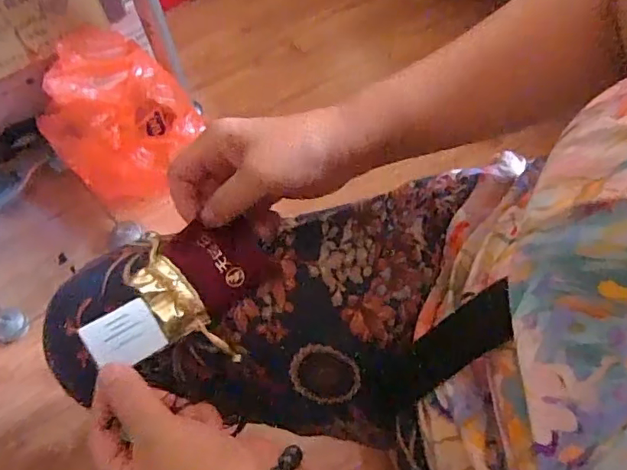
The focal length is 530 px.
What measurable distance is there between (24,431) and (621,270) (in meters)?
0.838

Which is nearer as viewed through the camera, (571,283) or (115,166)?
(571,283)

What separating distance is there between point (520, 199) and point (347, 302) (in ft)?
0.455

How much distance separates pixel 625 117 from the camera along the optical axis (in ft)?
0.798

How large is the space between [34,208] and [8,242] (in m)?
0.077

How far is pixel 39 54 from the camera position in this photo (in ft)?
2.679

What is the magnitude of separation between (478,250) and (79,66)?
695 millimetres

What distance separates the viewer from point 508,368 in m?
0.294

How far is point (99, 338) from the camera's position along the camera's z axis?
29.7 centimetres

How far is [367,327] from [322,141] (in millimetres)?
130

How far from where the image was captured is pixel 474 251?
362 millimetres

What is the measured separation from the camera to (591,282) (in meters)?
0.242

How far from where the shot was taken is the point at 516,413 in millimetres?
290

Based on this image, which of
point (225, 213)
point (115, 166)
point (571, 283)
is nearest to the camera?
point (571, 283)

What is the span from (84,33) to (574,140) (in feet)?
2.577

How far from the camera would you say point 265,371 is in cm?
36.5

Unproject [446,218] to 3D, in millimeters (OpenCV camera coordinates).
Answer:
(101, -12, 408)

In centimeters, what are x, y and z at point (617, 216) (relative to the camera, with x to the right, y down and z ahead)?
(12.8, -0.8, 22.8)

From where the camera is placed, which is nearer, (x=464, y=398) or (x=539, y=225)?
(x=539, y=225)

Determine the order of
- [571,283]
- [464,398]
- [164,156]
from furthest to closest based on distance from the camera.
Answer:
1. [164,156]
2. [464,398]
3. [571,283]

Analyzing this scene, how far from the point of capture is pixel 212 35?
3.711ft

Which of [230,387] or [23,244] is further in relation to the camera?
[23,244]

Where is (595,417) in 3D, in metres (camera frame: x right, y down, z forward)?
(0.129, 0.084, 0.247)
